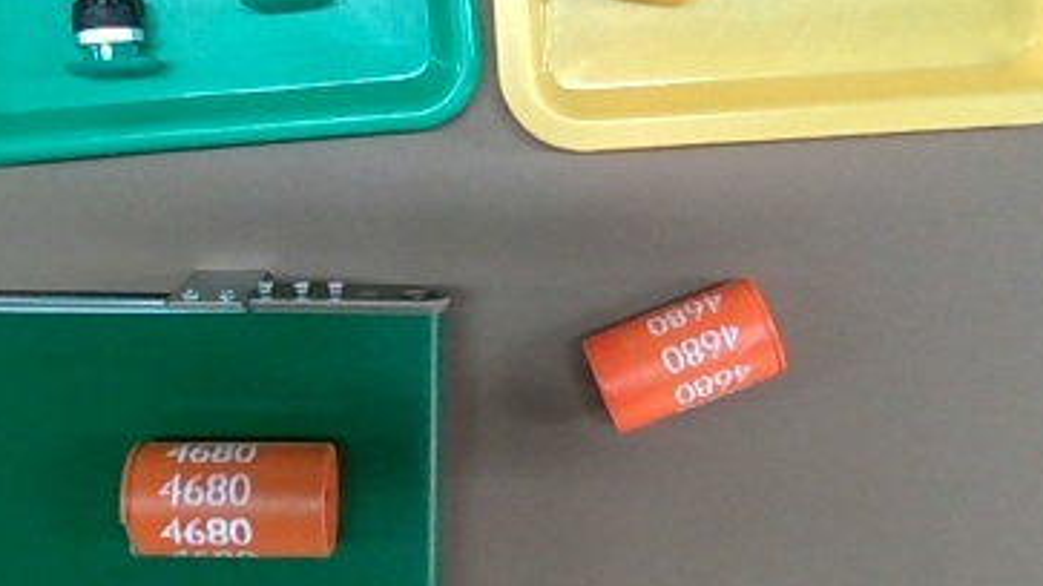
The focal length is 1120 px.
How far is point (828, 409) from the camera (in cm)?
53.1
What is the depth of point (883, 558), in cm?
54.8
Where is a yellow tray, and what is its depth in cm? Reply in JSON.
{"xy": [963, 4], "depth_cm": 48.7}
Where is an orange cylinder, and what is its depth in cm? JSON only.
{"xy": [708, 346], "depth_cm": 48.5}
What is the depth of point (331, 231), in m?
0.514
